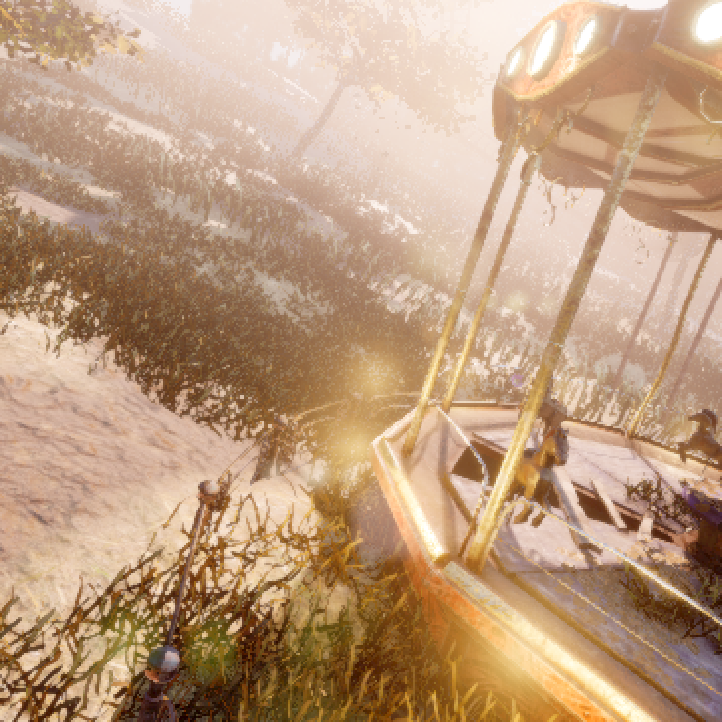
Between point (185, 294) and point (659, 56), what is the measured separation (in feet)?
28.7

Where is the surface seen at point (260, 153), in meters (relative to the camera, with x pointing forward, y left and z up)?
(34.10, 5.01, 10.75)

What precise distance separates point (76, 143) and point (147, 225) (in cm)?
667

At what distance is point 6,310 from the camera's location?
744cm

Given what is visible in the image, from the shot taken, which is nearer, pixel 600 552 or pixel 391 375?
pixel 600 552

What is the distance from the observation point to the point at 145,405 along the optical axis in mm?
7406

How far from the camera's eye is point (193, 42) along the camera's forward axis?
5625 cm

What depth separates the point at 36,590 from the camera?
4158mm

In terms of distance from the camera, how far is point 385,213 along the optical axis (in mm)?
35493

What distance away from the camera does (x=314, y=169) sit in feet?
118

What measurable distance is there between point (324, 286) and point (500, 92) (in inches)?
490

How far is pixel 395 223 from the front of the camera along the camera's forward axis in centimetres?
3702

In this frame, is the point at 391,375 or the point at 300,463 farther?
the point at 391,375

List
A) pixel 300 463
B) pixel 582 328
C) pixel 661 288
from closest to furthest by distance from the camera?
pixel 300 463
pixel 582 328
pixel 661 288

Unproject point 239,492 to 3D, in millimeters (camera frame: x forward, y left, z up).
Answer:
(6400, 1167, -1306)

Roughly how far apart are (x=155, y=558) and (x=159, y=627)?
624mm

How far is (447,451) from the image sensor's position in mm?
6845

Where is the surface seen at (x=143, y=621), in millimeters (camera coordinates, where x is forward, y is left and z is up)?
(4276, 1388, -1703)

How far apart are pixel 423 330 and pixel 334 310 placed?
8.03ft

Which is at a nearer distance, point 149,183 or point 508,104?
point 508,104

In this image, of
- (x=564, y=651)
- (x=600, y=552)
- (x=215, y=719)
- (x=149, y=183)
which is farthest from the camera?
(x=149, y=183)

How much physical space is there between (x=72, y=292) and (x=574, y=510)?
22.7ft

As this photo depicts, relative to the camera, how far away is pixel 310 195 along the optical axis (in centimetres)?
3071
